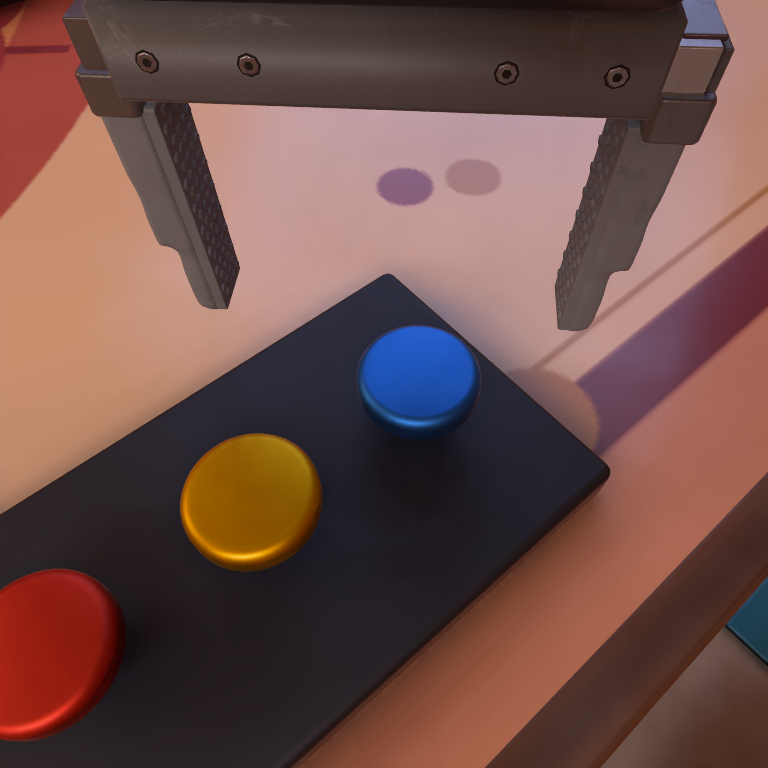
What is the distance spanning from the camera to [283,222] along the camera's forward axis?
32.4 centimetres

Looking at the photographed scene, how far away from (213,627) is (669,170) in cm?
18.4

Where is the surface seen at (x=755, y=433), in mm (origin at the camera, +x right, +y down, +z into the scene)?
(152, 20, 252)

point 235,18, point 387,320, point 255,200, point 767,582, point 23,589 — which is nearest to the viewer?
point 235,18

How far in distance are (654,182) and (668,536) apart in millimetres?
138

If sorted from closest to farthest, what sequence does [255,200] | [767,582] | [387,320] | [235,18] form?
[235,18] → [387,320] → [255,200] → [767,582]

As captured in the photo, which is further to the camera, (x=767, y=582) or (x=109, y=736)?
(x=767, y=582)

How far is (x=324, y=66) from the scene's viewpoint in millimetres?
120

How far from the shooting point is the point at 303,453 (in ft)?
0.651

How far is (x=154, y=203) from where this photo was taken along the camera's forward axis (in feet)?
0.563

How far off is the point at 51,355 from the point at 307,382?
126 mm

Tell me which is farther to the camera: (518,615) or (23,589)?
(518,615)

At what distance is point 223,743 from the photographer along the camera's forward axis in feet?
0.585

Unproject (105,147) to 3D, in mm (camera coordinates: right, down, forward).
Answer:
(-163, -139, 361)

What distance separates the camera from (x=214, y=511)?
18.7 cm

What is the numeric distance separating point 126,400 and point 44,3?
371 mm

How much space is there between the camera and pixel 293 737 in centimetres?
17.9

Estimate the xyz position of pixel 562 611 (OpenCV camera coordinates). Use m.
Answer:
(0.062, 0.080, 0.215)

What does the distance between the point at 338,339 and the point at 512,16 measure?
0.525ft

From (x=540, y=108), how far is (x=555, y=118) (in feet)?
0.903

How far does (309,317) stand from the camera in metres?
0.289

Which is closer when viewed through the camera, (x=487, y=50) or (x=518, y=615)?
(x=487, y=50)

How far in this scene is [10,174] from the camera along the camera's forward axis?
0.349 meters
